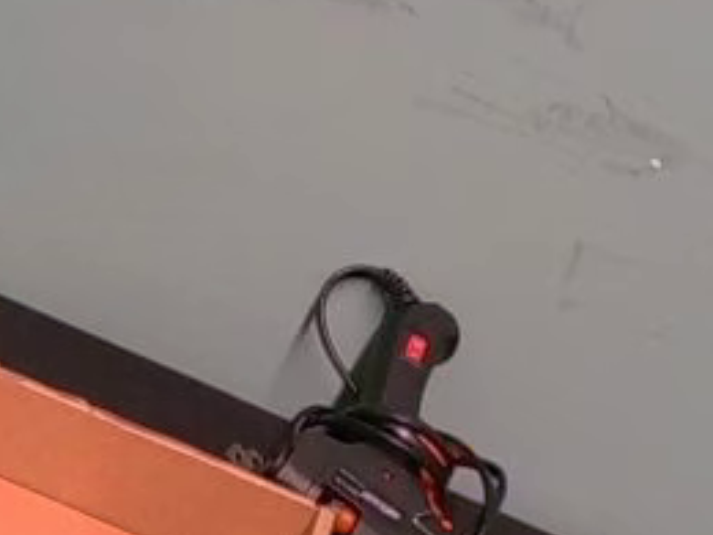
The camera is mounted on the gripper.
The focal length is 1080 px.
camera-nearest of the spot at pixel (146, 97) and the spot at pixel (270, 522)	The spot at pixel (270, 522)
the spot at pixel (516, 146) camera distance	39.5 cm
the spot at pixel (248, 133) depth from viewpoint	40.7 cm
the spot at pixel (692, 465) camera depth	43.1 cm
